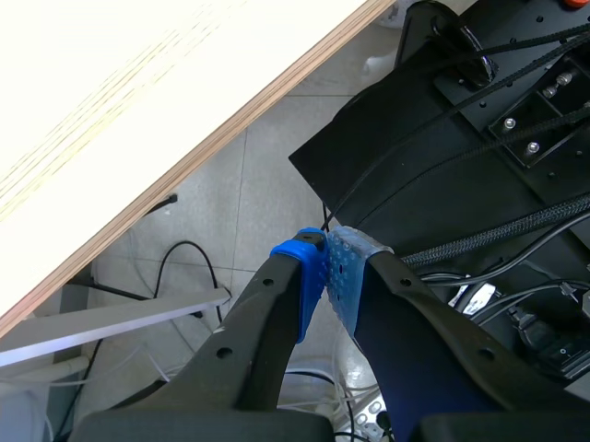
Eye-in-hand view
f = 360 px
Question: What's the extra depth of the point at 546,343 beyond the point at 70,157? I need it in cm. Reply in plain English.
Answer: My estimate is 14.0 cm.

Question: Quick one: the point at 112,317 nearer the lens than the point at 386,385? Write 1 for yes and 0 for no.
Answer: 0

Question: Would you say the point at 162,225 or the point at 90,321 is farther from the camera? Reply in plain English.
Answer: The point at 162,225 is further.

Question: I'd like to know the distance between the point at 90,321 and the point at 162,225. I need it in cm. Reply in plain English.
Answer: ~50.6 cm

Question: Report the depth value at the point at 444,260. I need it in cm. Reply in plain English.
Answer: Depth: 33.8 cm.

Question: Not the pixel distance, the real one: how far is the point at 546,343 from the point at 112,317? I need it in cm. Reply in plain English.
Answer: They're about 51.5 cm apart.

